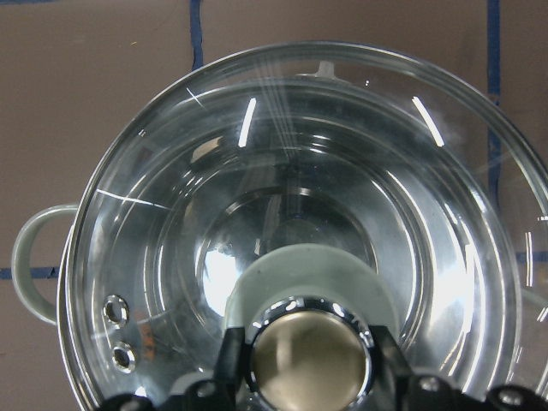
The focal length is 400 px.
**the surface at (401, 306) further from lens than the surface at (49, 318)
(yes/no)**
Yes

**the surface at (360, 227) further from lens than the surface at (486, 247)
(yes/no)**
Yes

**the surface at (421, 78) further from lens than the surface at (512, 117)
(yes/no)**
No

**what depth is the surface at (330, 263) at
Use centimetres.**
15.4

